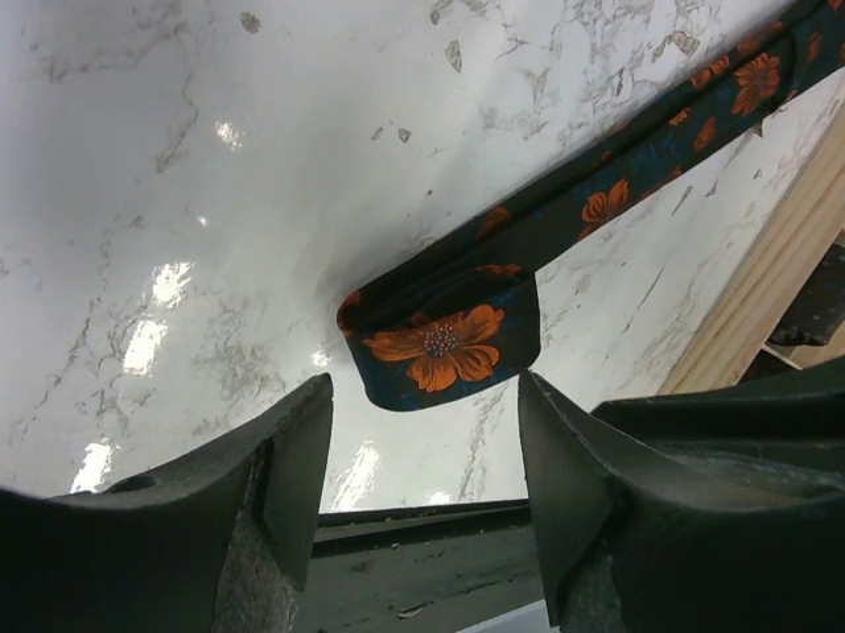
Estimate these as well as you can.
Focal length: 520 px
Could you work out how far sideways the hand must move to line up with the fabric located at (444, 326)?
0.7 centimetres right
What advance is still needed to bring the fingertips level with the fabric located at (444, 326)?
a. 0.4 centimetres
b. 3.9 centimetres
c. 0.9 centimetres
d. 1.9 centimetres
b. 3.9 centimetres
